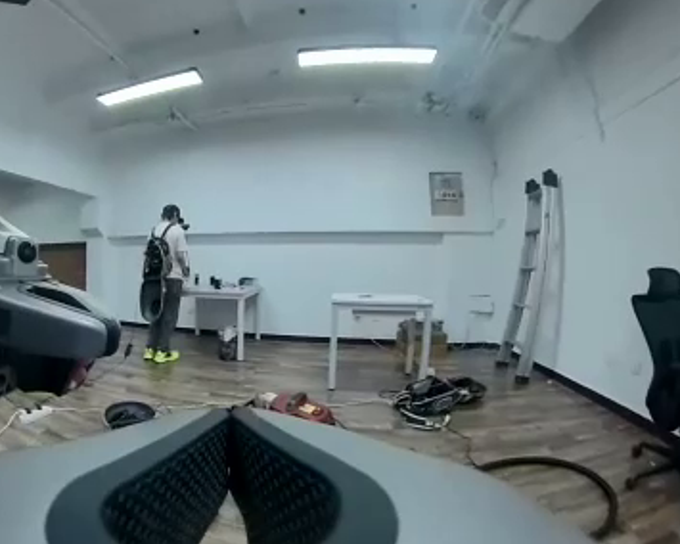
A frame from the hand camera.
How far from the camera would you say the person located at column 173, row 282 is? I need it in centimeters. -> 262.2
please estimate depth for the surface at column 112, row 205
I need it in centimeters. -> 334.3
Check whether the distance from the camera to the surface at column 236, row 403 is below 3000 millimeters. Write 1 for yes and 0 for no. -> 1
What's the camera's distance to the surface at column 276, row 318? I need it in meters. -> 3.675
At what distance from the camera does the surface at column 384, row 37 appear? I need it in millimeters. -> 2405
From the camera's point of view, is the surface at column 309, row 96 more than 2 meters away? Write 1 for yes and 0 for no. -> 1
